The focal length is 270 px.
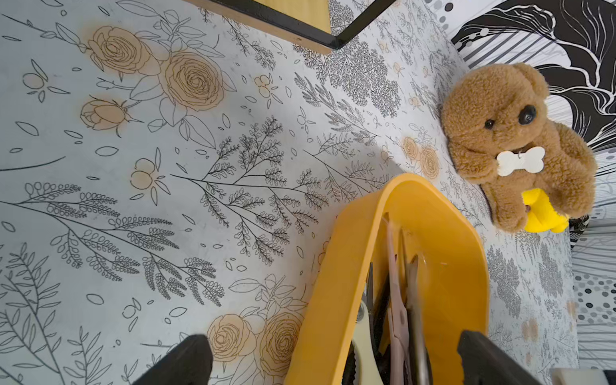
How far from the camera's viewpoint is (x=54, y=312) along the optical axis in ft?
0.453

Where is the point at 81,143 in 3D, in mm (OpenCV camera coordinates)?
(-119, -24, 153)

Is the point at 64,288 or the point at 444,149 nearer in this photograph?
the point at 64,288

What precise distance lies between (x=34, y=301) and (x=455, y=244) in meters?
0.300

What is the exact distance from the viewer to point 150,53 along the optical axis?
0.584ft

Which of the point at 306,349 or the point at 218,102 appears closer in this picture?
the point at 306,349

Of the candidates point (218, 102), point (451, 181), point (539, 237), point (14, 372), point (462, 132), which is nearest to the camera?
point (14, 372)

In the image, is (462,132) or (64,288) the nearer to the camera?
(64,288)

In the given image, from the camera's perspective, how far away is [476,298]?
0.243m

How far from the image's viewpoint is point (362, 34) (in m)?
0.302

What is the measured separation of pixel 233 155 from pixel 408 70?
0.268 metres

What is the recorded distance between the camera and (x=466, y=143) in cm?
34.5

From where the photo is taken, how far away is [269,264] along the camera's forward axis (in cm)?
19.9

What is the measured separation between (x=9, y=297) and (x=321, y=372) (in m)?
0.150

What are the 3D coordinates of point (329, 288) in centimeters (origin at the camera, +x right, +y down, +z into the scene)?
(1.6, 6.2, 18.5)

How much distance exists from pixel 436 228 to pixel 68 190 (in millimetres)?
273

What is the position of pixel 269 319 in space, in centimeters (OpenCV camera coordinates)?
(-2.6, 8.4, 19.3)

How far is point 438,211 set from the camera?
0.234 meters

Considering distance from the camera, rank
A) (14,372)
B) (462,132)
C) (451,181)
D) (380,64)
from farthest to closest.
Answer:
1. (451,181)
2. (462,132)
3. (380,64)
4. (14,372)

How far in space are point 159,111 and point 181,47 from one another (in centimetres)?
4.7

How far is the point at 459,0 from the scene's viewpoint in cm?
41.1

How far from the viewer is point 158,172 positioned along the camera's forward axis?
17.1cm

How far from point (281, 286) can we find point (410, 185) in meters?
0.123
